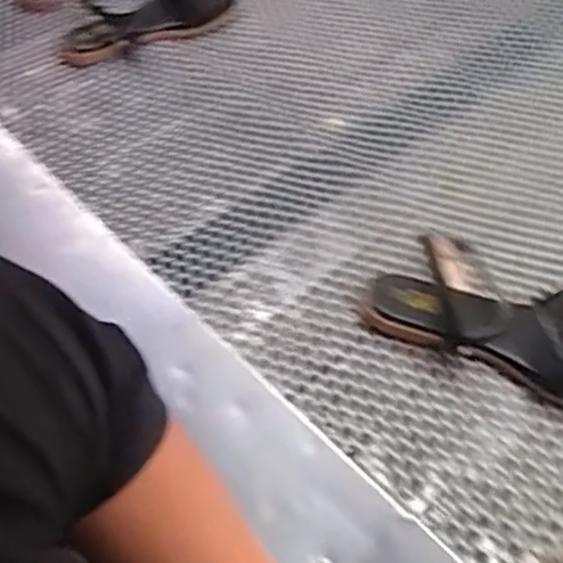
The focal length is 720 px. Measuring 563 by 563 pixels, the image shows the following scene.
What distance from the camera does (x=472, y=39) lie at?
3.030ft

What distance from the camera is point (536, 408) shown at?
2.027ft

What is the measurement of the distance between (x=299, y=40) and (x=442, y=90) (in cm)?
19.0

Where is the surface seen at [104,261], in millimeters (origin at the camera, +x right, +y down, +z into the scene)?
(-165, -19, 658)

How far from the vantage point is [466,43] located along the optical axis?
91.6cm

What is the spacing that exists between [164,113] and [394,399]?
432mm

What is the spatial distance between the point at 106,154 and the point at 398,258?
0.336 meters

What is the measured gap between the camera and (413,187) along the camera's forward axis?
772 millimetres

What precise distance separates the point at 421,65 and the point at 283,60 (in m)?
0.169

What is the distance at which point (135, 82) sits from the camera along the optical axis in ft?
2.822

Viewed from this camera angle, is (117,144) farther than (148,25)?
No

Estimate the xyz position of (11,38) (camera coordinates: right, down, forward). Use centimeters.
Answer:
(-35.8, -32.4, 91.4)

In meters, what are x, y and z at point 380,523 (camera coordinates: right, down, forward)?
(0.066, 0.165, 0.512)

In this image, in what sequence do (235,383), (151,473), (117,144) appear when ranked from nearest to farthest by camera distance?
(151,473) < (235,383) < (117,144)

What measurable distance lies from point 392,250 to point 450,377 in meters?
0.144

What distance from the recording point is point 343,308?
2.185ft

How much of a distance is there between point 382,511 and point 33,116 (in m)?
0.577

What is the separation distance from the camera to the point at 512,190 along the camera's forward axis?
779 mm

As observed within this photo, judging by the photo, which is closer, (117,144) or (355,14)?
(117,144)

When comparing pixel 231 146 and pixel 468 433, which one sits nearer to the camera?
pixel 468 433

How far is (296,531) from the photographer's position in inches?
20.31

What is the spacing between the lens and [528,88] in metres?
0.878

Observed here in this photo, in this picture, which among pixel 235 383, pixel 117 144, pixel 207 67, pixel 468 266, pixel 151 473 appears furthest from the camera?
pixel 207 67
